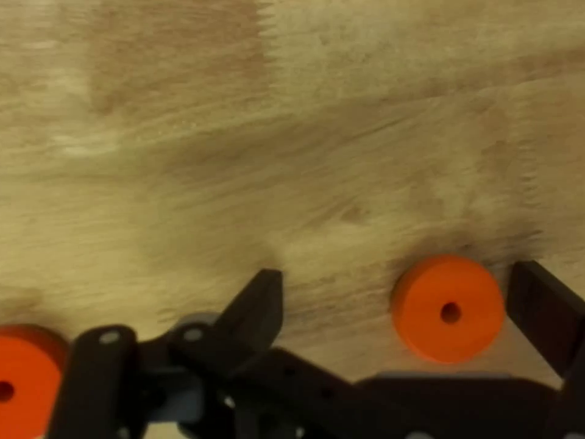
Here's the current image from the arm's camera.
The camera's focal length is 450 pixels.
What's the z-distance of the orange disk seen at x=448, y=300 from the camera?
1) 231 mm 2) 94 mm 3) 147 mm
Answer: 3) 147 mm
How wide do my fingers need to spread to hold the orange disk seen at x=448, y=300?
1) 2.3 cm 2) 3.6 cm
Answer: 2) 3.6 cm
